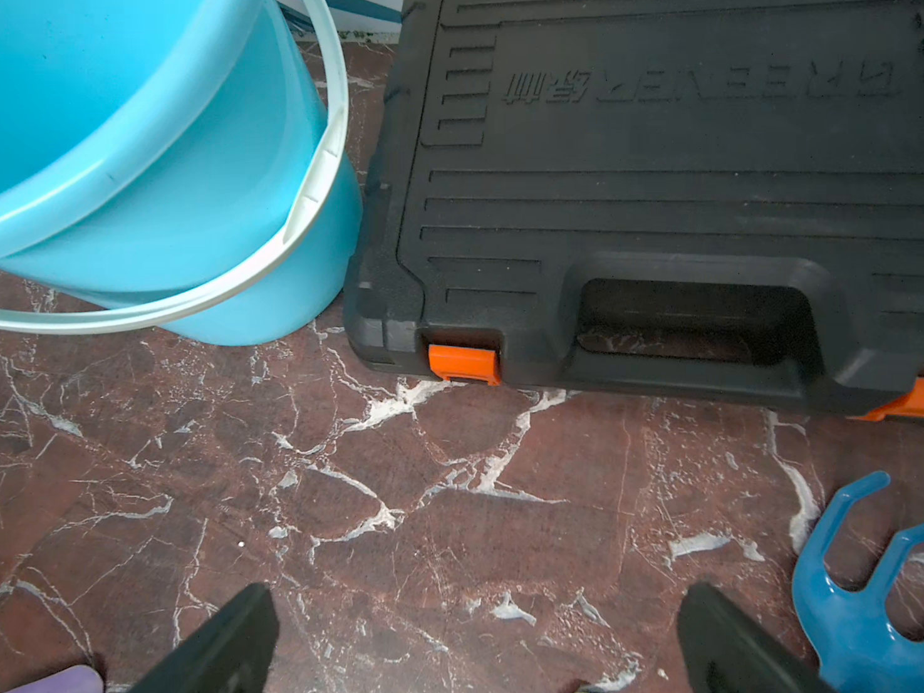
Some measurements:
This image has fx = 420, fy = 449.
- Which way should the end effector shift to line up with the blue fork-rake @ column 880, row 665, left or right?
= right
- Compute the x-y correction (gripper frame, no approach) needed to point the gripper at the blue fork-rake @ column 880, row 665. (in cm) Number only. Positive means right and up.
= (20.2, -13.3)
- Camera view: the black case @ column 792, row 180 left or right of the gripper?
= right
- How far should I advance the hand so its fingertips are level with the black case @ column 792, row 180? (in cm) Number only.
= 16.5
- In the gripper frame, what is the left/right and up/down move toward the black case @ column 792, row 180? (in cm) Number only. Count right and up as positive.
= (15.6, 7.0)
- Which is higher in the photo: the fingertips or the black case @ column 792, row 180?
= the black case @ column 792, row 180
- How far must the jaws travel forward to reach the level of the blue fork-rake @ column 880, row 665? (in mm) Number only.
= 65
